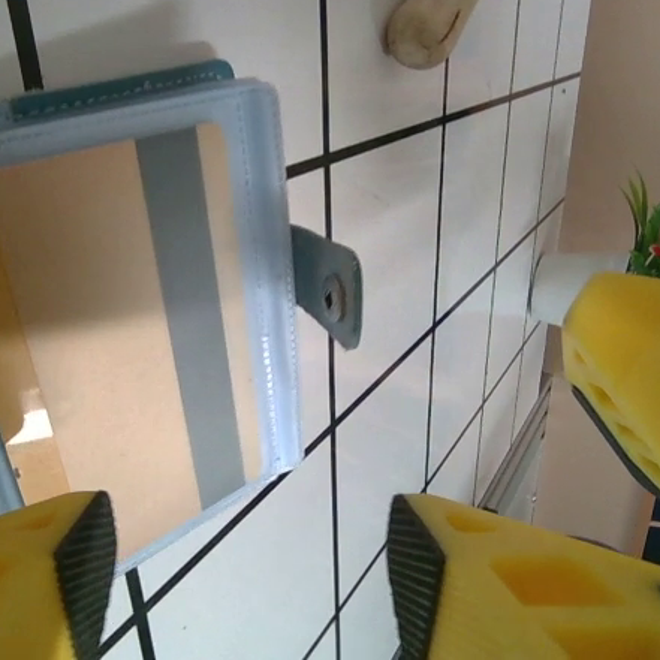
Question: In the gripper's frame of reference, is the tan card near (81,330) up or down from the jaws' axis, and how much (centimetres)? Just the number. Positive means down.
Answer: -2.1

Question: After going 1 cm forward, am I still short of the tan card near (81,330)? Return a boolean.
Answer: true

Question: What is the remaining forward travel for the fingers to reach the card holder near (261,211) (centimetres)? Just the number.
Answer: 5.6

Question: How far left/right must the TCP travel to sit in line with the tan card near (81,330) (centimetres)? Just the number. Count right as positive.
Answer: -3.0

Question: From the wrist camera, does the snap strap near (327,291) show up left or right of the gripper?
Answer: right

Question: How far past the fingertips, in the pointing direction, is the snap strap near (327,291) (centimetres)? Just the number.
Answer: 6.0

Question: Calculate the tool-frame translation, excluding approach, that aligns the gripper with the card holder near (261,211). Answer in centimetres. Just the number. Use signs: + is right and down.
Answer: 0.2, -3.3

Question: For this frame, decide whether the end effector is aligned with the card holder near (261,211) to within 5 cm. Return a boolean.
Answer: true

